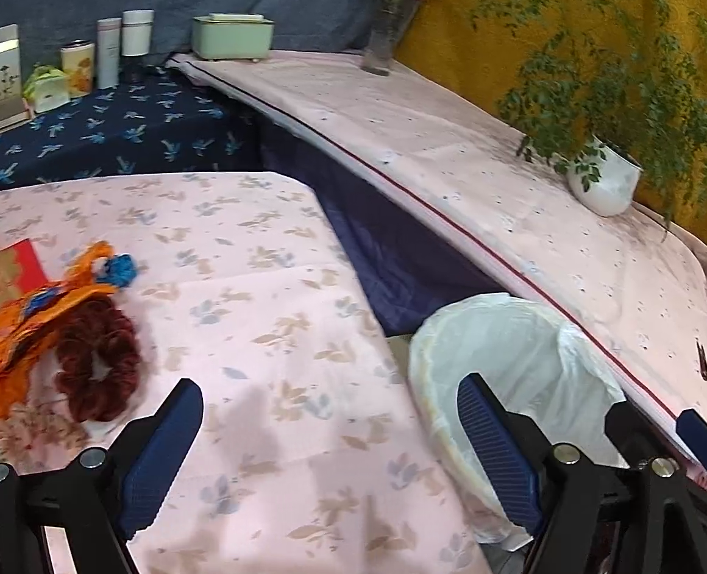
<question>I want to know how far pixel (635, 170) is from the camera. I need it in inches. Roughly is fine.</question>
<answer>23 in</answer>
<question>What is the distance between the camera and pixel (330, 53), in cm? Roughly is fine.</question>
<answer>108 cm</answer>
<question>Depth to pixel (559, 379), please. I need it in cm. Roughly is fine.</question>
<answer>39 cm</answer>
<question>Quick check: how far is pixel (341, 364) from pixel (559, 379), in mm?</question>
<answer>278 mm</answer>
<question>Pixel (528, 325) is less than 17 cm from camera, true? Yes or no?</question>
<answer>no</answer>
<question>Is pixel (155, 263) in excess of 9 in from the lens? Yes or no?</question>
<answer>yes</answer>
